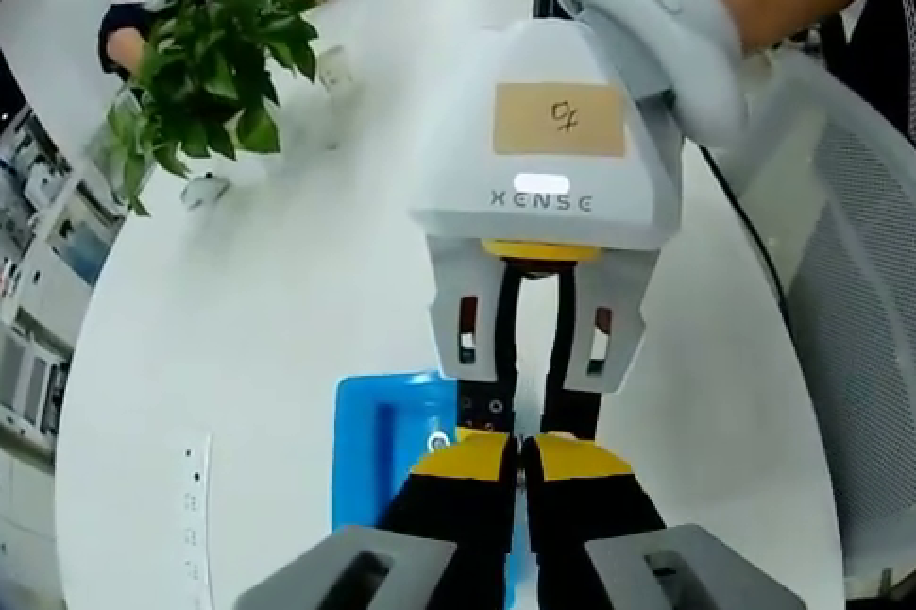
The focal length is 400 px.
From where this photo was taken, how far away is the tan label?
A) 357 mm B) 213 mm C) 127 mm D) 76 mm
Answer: D
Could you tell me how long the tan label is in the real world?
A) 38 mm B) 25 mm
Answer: B
